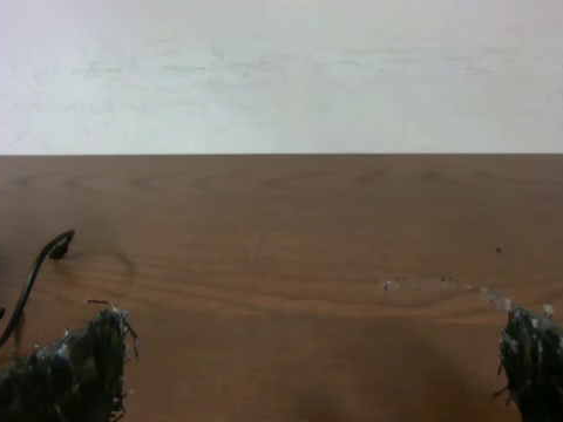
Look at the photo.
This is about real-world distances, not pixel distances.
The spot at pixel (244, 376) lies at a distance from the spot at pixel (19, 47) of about 61.6 centimeters.
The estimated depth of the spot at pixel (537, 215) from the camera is 40.4 centimeters.
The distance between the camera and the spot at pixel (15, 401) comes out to 6.7 centimeters.
